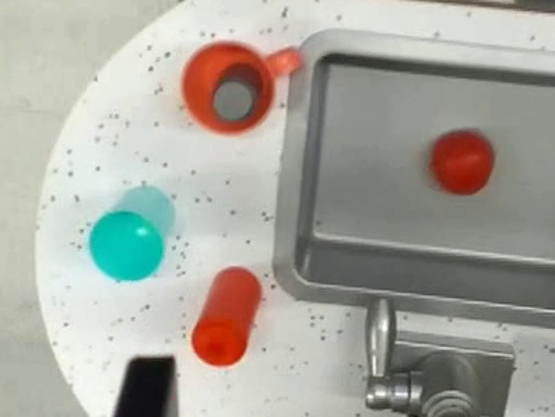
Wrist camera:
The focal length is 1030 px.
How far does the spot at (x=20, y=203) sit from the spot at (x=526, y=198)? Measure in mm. 772 millimeters
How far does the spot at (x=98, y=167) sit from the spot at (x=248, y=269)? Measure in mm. 122 millimeters
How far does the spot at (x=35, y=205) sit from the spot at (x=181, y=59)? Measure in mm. 709 millimeters
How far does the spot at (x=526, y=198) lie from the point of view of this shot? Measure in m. 0.738 meters
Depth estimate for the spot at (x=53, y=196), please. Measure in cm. 70.0 centimeters
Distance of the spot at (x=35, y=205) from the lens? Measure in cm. 132.0 centimeters
